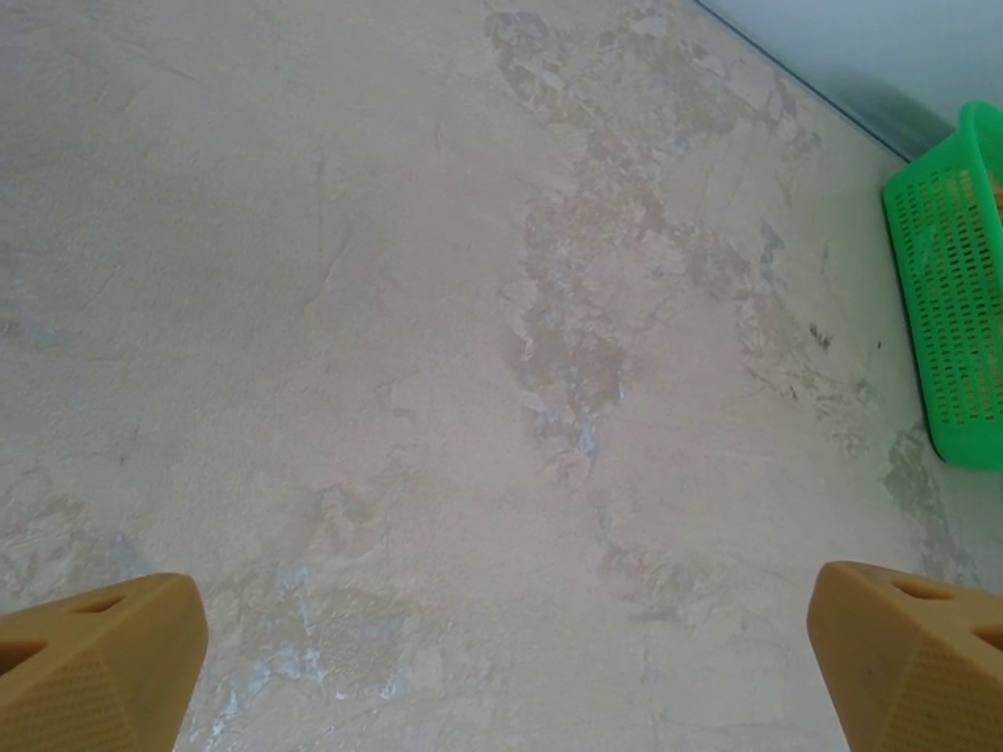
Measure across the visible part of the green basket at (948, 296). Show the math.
Actual size ~ 30.7 cm
Opposite edges: (942, 141), (942, 459)
Size in pixels = 459 - 141 = 318 px
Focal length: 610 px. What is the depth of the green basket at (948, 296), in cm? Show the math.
Distance = focal length * actual size / size in pixels = 610 * 30.7 / 318 = 58.9 cm
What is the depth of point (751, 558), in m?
0.399
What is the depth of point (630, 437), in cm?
36.6
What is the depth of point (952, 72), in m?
0.687
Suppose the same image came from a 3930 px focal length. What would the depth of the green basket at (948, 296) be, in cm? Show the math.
Distance = focal length * actual size / size in pixels = 3930 * 30.7 / 318 = 379.4 cm
